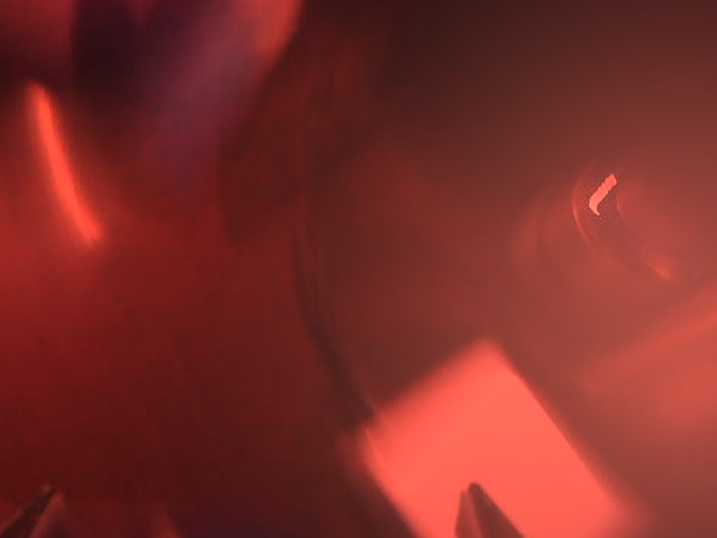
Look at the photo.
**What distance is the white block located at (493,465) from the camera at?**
Around 26.2 cm.

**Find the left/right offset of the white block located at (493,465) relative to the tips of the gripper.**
Right 6.7 cm.

